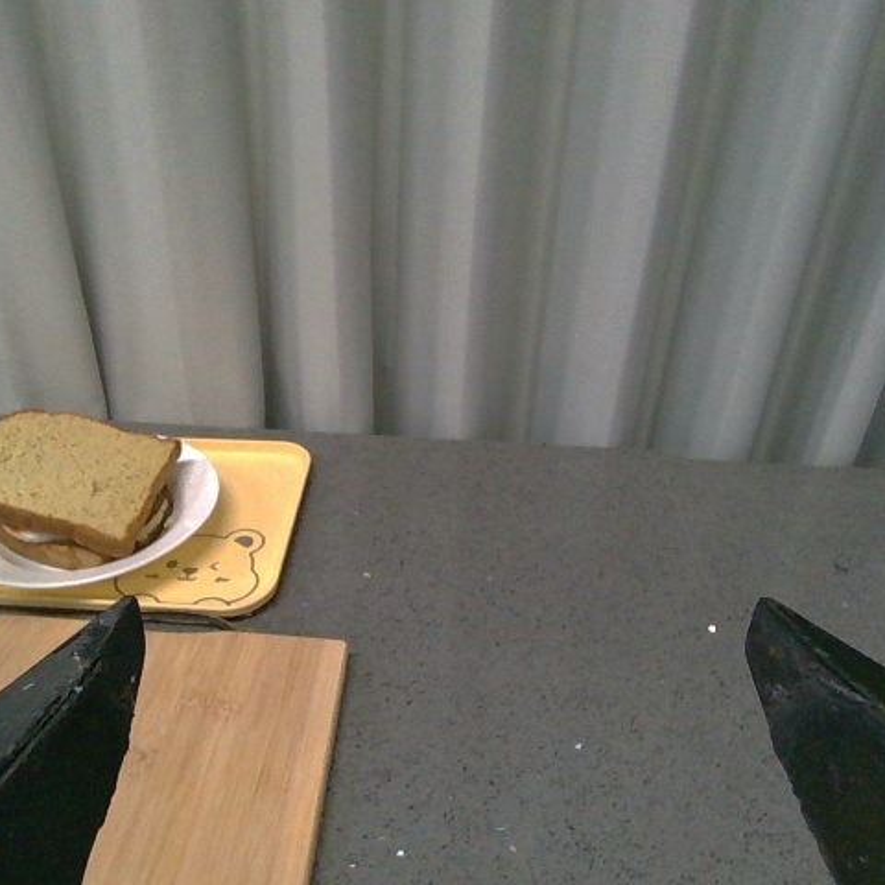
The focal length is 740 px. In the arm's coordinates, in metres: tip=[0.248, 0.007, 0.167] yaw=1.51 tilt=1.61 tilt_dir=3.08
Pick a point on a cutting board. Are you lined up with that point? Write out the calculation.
Cutting board: at (218, 793)
Spot straight below the gripper: below the image
Gap right in the image ≈ -0.091 m
Gap up in the image ≈ 0.166 m
Image right, in the arm's axes = (cos(yaw), sin(yaw)) = (cos(1.51), sin(1.51)) = (0.061, 0.998)
Image up, in the arm's axes = (-sin(yaw), cos(yaw)) = (-0.998, 0.061)
Move = gap right * image right + gap up * image up = -0.091 * (0.061, 0.998) + 0.166 * (-0.998, 0.061) = (-0.171, -0.081) m
New position = tip + move = (0.248, 0.007) + (-0.171, -0.081) = (0.077, -0.074) m
Distance to move = sqrt((-0.171)^2 + (-0.081)^2) = 0.189 m
Lined up (within 0.02 m)? 0.189 >= 0.02, so no
